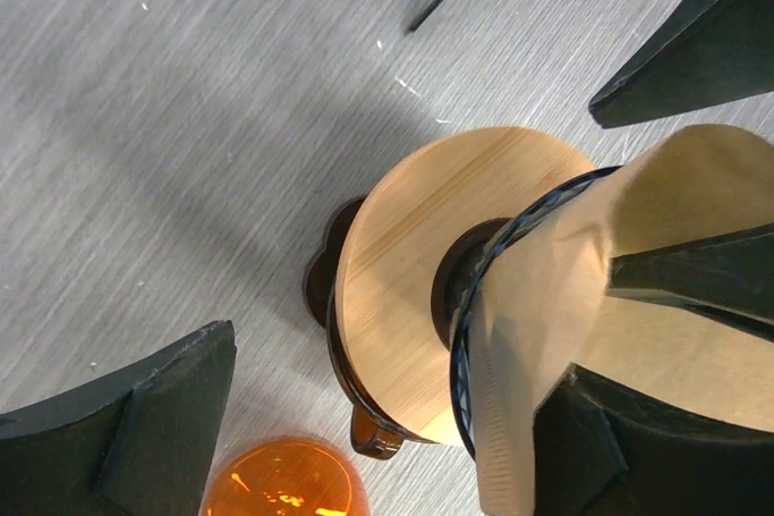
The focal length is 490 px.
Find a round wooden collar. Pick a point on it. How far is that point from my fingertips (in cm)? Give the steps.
Where the fingertips would meet: at (361, 334), depth ≈ 14.9 cm
Round wooden collar: at (467, 182), depth ≈ 16.9 cm
Ahead = object depth - fingertip depth = 16.9 - 14.9 = 2.0 cm
Right of the fingertips ≈ 3.6 cm
Down from the fingertips ≈ -5.0 cm
Total distance = √(ahead² + right² + down²) = √(2.0² + 3.6² + (-5.0)²) = 6.5 cm
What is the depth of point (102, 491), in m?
0.076
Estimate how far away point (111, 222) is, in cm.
22.3
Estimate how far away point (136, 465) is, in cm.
8.7
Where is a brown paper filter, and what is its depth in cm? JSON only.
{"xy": [711, 186], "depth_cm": 10.0}
